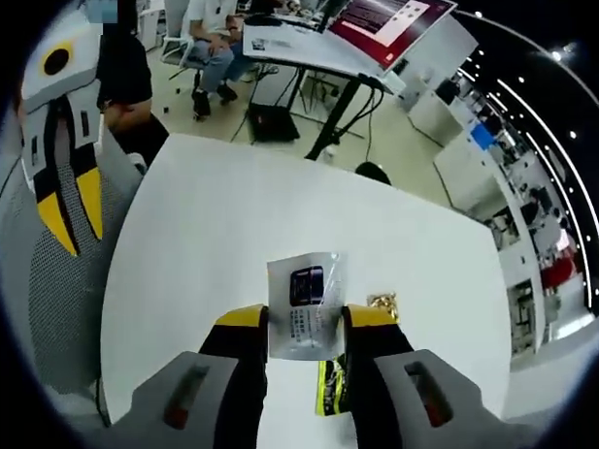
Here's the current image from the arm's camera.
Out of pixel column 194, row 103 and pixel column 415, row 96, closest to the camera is pixel column 194, row 103.
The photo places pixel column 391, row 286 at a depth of 0.31 m.
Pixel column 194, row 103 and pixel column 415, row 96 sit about 3.63 m from each other.
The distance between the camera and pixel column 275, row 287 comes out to 0.13 m.
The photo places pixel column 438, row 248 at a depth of 0.41 m.
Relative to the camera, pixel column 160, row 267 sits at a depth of 0.21 m.
